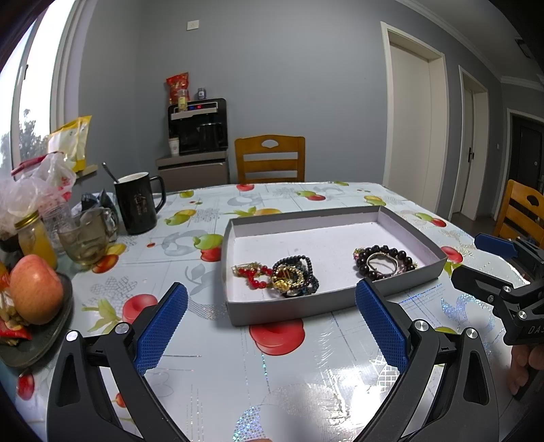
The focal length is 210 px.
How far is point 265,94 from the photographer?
122.2 centimetres

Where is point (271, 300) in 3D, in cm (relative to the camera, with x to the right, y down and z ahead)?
(0.0, 6.7, 18.0)

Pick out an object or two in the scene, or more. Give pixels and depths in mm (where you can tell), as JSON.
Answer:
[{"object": "glass cup", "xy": [85, 238]}, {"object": "black mug", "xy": [136, 204], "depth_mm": 352}, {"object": "shallow grey box", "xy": [235, 235]}, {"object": "jar", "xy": [34, 235]}, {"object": "apple", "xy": [34, 292]}]

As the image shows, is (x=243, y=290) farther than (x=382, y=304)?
Yes

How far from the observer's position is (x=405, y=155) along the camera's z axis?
159.5 cm

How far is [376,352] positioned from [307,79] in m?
1.562

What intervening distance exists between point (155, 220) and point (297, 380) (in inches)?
15.97

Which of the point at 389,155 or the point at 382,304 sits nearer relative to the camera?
the point at 382,304

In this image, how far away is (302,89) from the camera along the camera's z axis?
1.234 metres

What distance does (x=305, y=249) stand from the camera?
1.036ft

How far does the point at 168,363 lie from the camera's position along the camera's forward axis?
14.4cm

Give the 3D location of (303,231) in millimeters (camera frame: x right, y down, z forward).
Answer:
(55, 10, 367)

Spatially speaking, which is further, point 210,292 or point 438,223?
point 438,223

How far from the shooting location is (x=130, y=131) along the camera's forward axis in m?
1.109

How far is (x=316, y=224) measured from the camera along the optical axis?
36.9 cm

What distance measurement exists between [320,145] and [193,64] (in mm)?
1103

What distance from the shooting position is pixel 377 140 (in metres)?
1.464

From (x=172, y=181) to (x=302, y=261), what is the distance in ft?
3.259
